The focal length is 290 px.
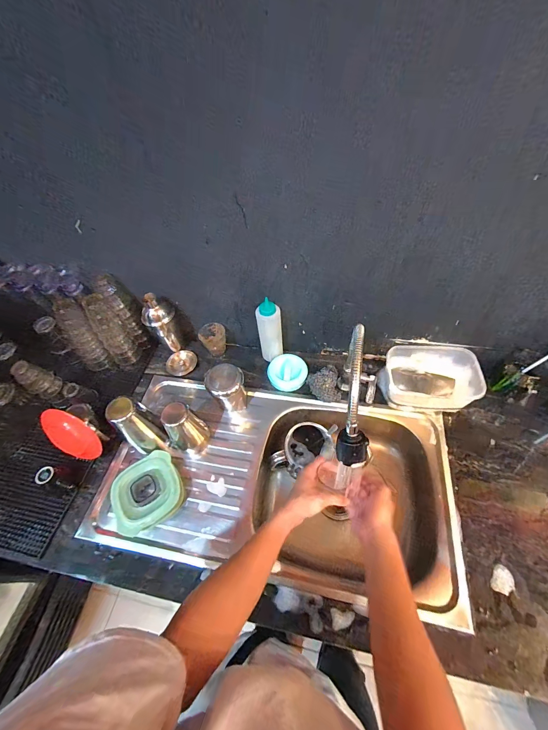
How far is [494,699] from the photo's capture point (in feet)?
3.40

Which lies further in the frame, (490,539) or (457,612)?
(490,539)

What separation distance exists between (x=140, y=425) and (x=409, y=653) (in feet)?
1.88

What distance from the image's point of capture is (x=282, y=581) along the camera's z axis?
20.99 inches

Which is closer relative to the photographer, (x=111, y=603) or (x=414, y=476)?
(x=414, y=476)

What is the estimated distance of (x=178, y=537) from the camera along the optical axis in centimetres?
58.9

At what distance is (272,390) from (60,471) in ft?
1.66

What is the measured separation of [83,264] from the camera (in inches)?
29.55

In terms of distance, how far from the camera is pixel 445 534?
56.3 cm

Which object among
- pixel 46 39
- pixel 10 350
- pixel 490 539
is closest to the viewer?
pixel 46 39

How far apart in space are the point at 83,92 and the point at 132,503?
2.487 feet

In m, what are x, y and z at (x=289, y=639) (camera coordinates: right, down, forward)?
(0.059, 1.019, 1.089)

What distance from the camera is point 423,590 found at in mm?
536

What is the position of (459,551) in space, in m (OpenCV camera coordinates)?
(0.343, 0.346, 0.542)

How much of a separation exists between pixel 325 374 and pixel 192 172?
57.0 centimetres

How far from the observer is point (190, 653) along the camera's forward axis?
35.5 cm

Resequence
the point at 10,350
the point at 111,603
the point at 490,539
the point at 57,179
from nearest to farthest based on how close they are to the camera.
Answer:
the point at 490,539, the point at 57,179, the point at 10,350, the point at 111,603

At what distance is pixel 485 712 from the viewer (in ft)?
3.37

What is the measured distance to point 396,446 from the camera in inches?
29.09

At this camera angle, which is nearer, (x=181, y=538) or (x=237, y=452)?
(x=181, y=538)

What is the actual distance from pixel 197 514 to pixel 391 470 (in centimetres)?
47.4

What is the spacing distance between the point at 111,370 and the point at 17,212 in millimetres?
433

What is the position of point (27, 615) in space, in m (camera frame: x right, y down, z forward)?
(-0.806, 0.817, 0.956)
